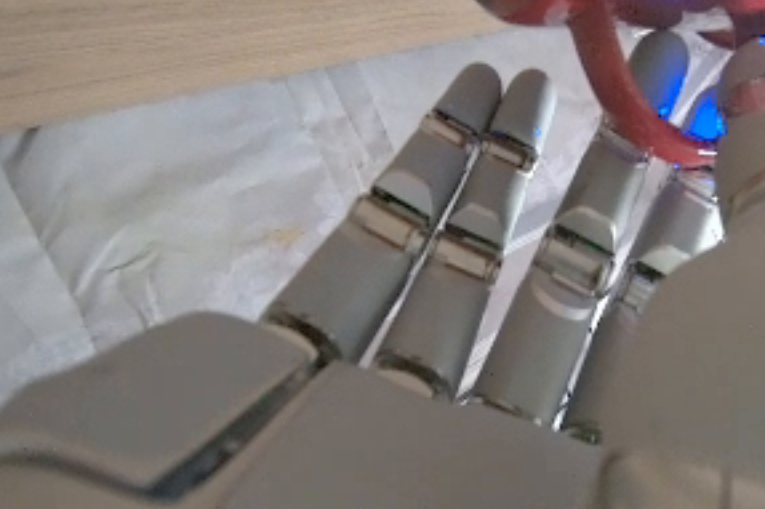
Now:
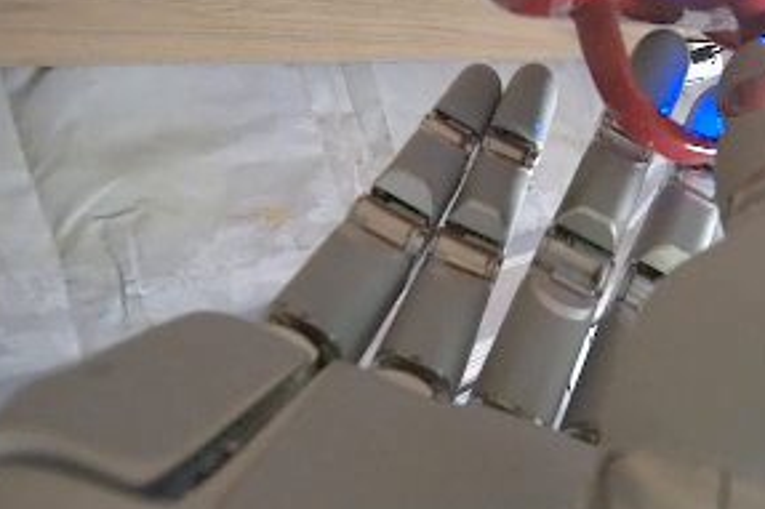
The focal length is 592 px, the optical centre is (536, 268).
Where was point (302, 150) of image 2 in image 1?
[301, 164]
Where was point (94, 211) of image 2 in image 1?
[107, 264]
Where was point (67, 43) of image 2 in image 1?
[51, 101]
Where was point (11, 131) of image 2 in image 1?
[12, 199]
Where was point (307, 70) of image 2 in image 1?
[293, 82]
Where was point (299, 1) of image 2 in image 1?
[274, 16]
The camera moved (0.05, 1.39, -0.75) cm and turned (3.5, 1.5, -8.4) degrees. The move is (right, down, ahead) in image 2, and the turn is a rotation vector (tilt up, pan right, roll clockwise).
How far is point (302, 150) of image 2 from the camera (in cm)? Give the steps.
Same point in image 1: (301, 164)
Lens distortion: small, but non-square pixels can throw off triangulation
Depth ≈ 49.6 cm
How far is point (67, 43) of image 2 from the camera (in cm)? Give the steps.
Same point in image 1: (51, 101)
Lens distortion: small, but non-square pixels can throw off triangulation
Depth ≈ 35.9 cm
